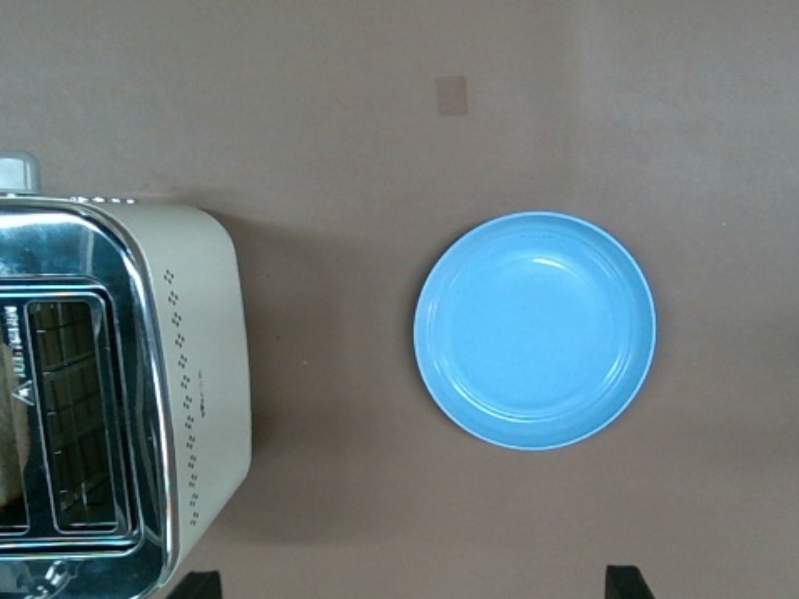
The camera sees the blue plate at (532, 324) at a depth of 0.54 m.
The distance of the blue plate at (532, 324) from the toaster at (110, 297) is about 0.32 m.
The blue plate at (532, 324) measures 0.20 m across.
